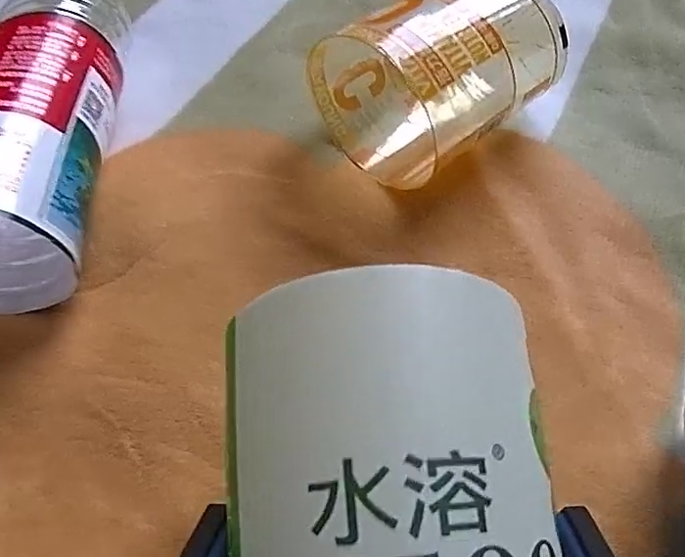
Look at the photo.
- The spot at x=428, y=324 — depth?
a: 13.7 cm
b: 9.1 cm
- b
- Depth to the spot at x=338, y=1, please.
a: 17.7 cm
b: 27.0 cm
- b
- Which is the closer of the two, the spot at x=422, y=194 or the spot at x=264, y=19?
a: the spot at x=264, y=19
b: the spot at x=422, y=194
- b
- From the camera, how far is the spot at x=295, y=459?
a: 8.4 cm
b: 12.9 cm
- a
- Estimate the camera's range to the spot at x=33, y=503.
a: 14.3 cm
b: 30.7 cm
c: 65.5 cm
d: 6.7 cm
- a
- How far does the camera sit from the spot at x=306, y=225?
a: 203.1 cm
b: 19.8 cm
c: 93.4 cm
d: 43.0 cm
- b
